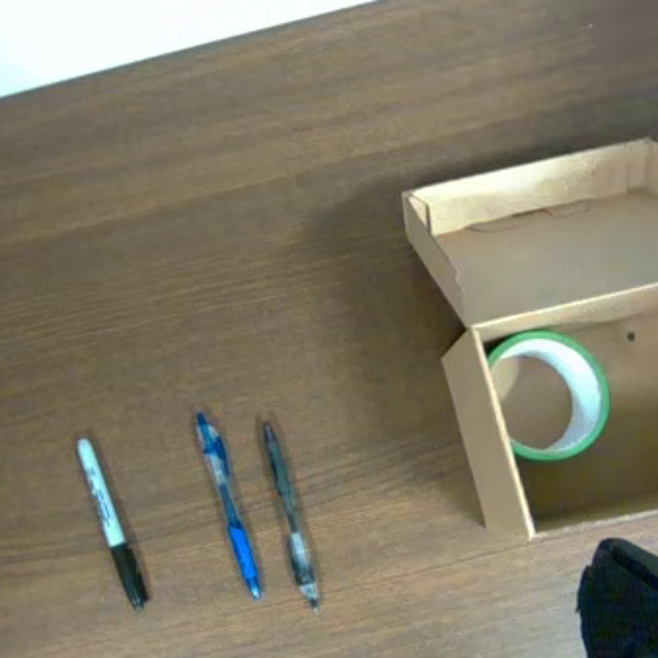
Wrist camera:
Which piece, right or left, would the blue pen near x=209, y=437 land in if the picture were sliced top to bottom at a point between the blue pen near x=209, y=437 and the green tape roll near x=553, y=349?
left
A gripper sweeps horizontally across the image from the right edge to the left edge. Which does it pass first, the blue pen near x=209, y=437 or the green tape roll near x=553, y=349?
the green tape roll
